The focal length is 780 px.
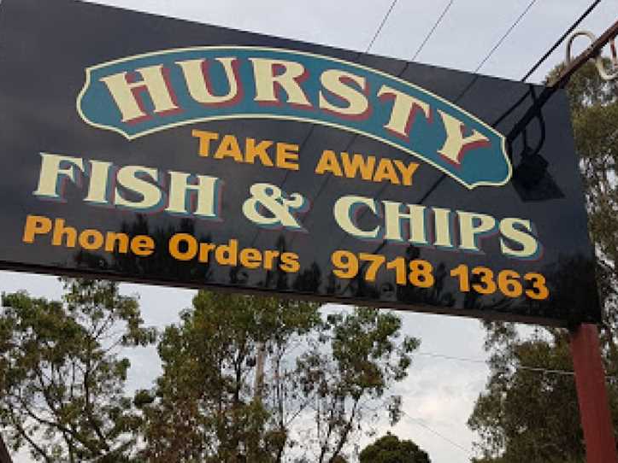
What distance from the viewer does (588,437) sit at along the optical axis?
568cm

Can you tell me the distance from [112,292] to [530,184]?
15815 millimetres

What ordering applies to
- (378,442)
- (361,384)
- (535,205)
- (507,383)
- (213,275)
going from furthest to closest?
(378,442) → (507,383) → (361,384) → (535,205) → (213,275)

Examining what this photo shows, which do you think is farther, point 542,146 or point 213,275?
point 542,146

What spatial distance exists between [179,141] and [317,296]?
1592 mm

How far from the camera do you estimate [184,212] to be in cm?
562

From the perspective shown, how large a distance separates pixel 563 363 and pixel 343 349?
566cm

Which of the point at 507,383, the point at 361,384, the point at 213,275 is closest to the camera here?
the point at 213,275

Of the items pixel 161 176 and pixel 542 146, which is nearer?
pixel 161 176

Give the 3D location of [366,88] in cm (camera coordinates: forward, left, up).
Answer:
(665, -49, 122)

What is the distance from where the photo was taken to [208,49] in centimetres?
645

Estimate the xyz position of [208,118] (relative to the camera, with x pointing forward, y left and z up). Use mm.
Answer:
(6130, 793, 891)

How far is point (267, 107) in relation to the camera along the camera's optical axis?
6.34m

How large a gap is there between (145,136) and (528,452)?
16707 millimetres

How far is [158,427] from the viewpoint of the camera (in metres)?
17.0

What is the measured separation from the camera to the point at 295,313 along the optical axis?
1775cm

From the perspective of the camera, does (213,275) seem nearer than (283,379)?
Yes

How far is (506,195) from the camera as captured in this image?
648 centimetres

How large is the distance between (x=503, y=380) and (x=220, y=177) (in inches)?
656

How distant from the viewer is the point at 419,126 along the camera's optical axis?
6.61m

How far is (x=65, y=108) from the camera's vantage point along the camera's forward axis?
19.0ft

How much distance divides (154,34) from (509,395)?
16203 mm

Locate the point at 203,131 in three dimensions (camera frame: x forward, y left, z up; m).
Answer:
(6.04, 0.82, 0.77)
